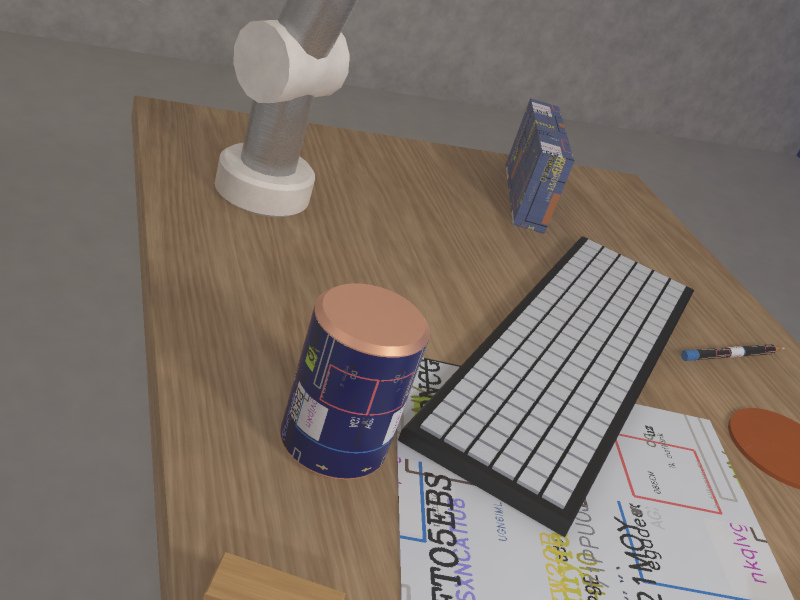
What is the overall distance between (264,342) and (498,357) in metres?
0.19

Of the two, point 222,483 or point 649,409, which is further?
point 649,409

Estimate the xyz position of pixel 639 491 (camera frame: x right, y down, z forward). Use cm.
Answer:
(17.5, 14.0, 67.2)

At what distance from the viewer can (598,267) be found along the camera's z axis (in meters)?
0.93

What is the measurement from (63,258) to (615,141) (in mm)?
2316

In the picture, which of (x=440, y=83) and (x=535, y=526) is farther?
(x=440, y=83)

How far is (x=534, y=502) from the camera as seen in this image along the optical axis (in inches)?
23.97

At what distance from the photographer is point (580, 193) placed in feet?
3.71

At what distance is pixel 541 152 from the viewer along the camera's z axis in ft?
3.12

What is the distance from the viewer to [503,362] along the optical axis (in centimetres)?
73.3

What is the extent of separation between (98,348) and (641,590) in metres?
1.32

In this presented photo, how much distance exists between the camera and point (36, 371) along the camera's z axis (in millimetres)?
1603

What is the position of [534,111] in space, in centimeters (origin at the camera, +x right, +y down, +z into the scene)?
(15.4, -21.6, 105.4)

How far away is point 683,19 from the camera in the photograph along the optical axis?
11.509 feet

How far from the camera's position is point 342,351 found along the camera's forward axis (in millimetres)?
542

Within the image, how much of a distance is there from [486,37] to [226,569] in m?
3.05

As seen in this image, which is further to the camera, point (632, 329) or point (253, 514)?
point (632, 329)
